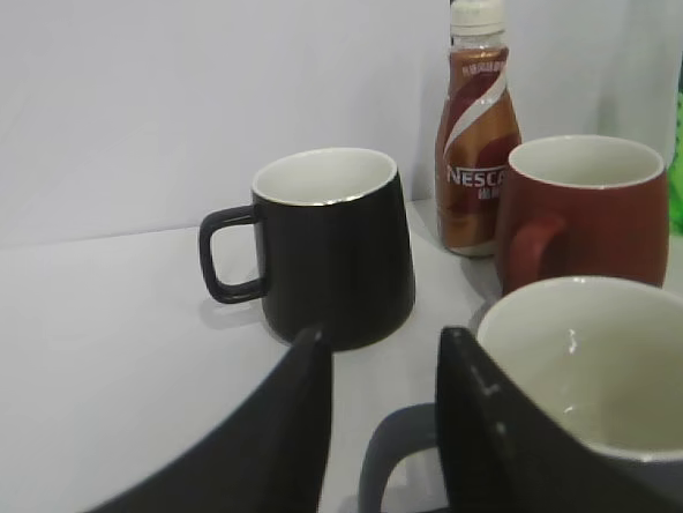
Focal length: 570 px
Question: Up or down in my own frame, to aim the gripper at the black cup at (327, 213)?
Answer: down

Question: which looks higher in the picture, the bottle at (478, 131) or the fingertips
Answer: the bottle at (478, 131)

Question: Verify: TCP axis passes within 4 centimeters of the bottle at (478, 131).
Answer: no

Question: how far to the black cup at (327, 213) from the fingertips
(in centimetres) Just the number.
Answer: 15.9

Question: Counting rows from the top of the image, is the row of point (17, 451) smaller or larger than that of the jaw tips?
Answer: larger

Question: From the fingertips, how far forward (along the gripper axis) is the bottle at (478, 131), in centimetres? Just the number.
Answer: 24.6

